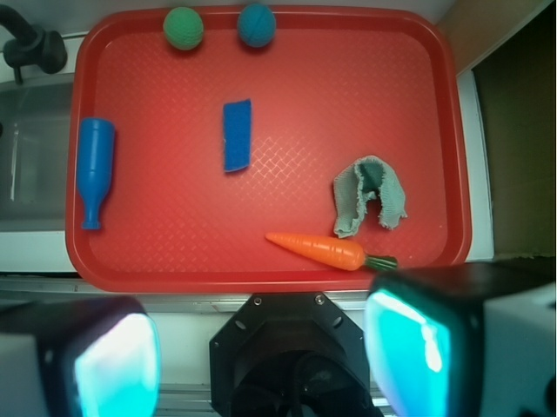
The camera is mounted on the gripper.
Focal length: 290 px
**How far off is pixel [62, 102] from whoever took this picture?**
About 32.2 centimeters.

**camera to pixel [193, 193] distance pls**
About 31.0 centimeters.

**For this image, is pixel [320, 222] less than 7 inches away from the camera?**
No.

